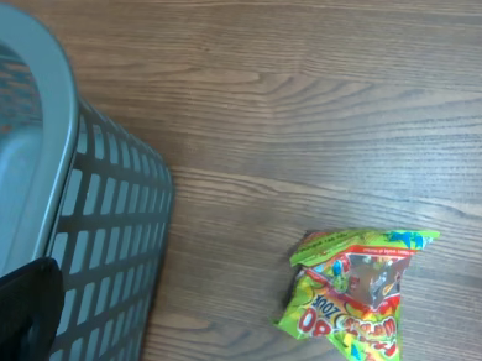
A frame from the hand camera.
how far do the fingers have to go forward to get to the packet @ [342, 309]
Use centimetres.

20

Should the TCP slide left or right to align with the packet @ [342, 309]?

right

